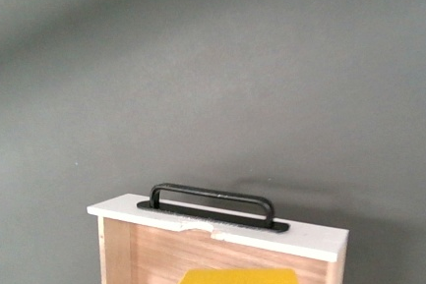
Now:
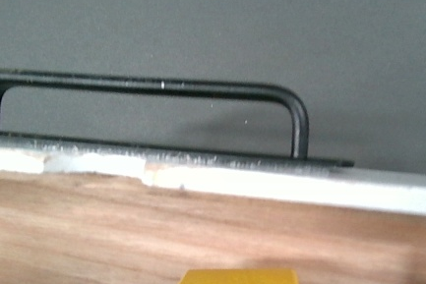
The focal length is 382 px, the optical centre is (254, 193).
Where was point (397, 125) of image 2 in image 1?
[350, 186]
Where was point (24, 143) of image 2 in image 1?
[170, 216]
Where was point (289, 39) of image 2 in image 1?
[291, 139]
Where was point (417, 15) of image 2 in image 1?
[358, 128]
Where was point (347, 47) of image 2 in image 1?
[322, 144]
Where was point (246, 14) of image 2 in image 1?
[268, 125]
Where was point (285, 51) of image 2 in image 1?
[289, 145]
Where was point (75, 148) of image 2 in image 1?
[188, 220]
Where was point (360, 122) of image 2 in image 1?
[329, 183]
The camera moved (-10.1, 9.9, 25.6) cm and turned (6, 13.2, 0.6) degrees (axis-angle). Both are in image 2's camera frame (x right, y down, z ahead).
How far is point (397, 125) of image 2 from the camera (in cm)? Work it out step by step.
Same point in image 1: (350, 186)
Lens distortion: small
Corrected for the turn = (350, 186) rotated by (-6, -13.2, -0.6) degrees = (260, 225)
Parallax in x = 260 − 397 = -137 px
Pixels from centre = 260 − 254 = 6 px
Depth = (focal length × move right − pixels from centre × move ahead) ÷ parallax = (382 × (-10.1) − 6 × 25.6) ÷ (-137) = (-3858.2 − 153.6) ÷ (-137) = -4011.8 ÷ (-137) = 29.3 cm
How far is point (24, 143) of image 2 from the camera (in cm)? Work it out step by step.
Same point in image 1: (170, 216)
Lens distortion: small
Corrected for the turn = (170, 216) rotated by (-6, -13.2, -0.6) degrees = (70, 262)
Parallax in y = 262 − 143 = 119 px
Pixels from centre = 262 − 193 = 69 px
Depth = (focal length × move down − pixels from centre × move ahead) ÷ parallax = (382 × 9.9 − 69 × 25.6) ÷ 119 = (3781.8 − 1766.4) ÷ 119 = 2015.4 ÷ 119 = 16.9 cm
